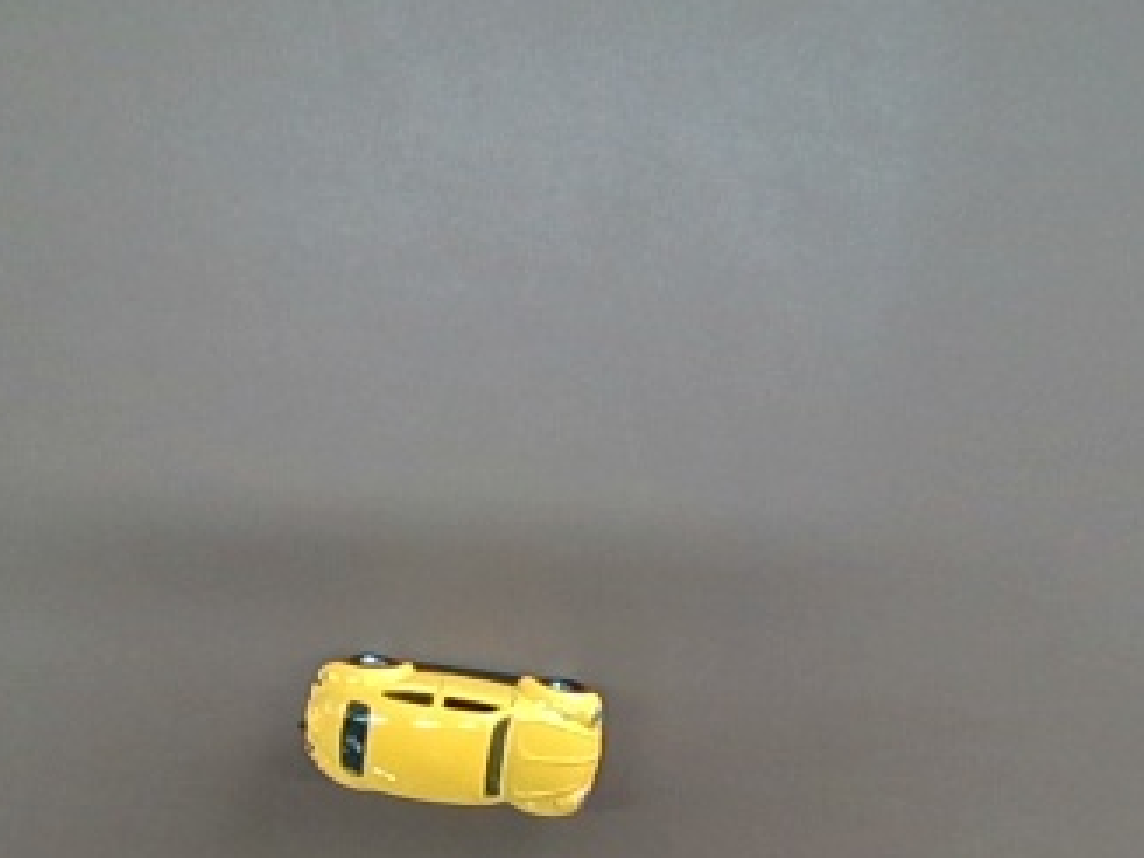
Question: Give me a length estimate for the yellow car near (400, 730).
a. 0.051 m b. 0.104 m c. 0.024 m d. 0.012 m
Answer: b.

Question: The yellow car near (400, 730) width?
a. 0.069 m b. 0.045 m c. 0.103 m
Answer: b.

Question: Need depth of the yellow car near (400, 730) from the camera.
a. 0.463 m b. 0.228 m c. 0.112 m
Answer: a.

